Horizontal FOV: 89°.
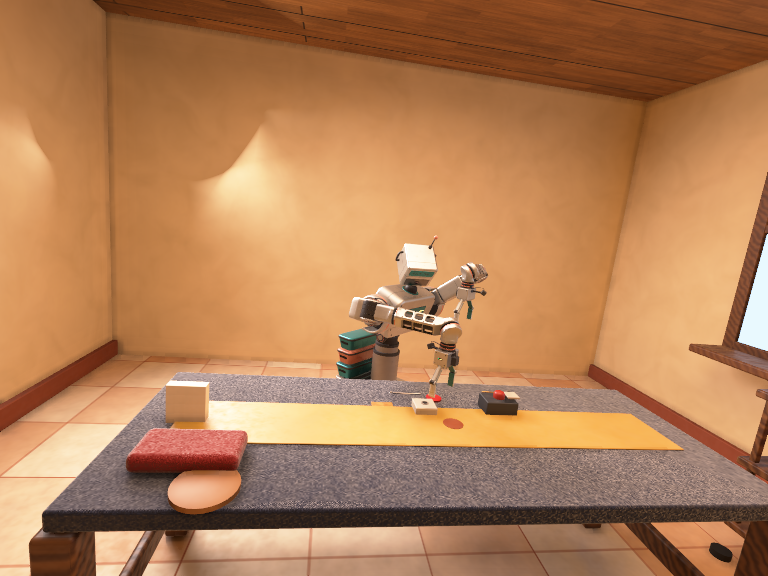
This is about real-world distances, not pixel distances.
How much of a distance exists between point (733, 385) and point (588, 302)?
154.0 centimetres

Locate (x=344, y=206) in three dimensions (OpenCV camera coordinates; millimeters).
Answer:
(-385, -794, 3786)

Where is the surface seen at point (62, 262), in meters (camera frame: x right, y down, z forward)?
(-2.436, -0.193, 2.944)

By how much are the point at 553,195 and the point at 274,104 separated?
2.897 meters

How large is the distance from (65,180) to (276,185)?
1574mm

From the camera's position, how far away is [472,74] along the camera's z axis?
371.6 cm

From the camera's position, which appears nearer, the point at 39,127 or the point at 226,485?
the point at 226,485

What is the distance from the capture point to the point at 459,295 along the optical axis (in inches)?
77.39

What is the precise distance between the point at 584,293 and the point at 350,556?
365.2 centimetres

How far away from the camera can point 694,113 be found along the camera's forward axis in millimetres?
3458

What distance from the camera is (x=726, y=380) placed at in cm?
301.3

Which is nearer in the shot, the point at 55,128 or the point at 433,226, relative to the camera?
the point at 55,128

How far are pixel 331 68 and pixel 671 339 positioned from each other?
394.5 centimetres

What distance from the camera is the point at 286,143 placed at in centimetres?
361.0

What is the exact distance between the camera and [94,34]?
122.60 inches

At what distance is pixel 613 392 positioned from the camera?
6.651ft

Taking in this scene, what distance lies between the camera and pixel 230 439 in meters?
1.183

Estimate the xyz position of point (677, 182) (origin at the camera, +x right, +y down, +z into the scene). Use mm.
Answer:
(2701, -971, 3575)

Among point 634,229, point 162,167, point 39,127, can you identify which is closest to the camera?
point 39,127

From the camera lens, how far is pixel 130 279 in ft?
11.978

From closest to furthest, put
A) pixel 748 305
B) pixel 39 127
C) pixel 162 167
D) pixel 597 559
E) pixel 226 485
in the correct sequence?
pixel 226 485, pixel 597 559, pixel 39 127, pixel 748 305, pixel 162 167

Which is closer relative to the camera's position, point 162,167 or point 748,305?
point 748,305

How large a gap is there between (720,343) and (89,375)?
516.4 centimetres
